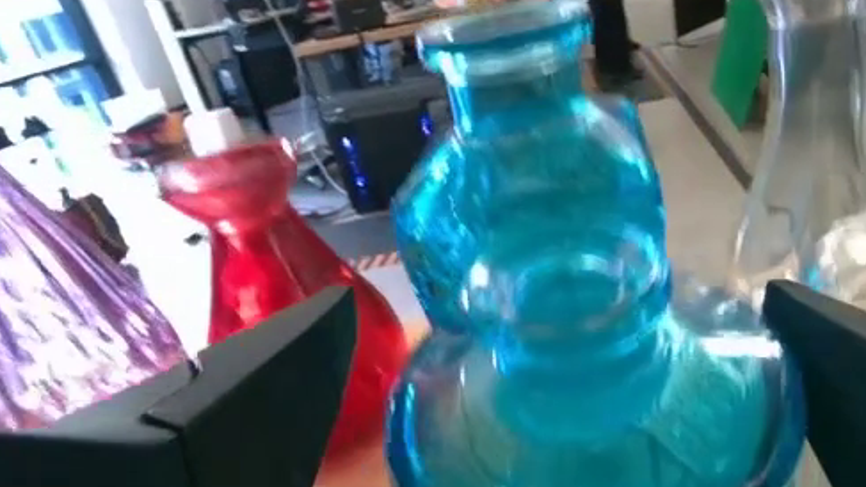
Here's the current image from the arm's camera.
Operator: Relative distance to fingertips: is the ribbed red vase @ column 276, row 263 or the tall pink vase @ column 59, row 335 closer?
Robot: the ribbed red vase
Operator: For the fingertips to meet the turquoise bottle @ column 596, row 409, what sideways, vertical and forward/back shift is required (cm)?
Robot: 0.2 cm to the right / 0.0 cm down / 2.9 cm back
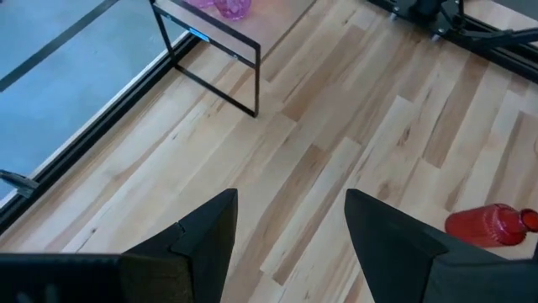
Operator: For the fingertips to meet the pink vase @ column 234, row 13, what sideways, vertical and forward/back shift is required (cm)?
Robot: 6.5 cm to the left / 11.4 cm up / 34.8 cm forward
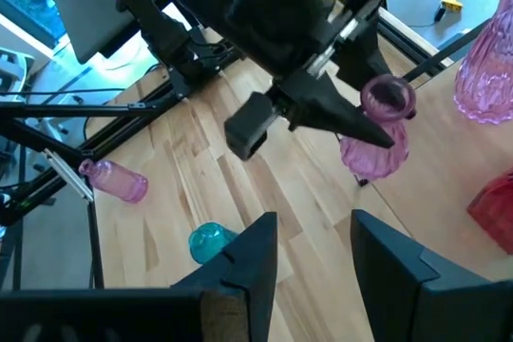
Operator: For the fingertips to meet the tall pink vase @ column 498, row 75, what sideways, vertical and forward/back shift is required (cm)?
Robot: 17.4 cm to the right / 3.9 cm up / 18.2 cm forward
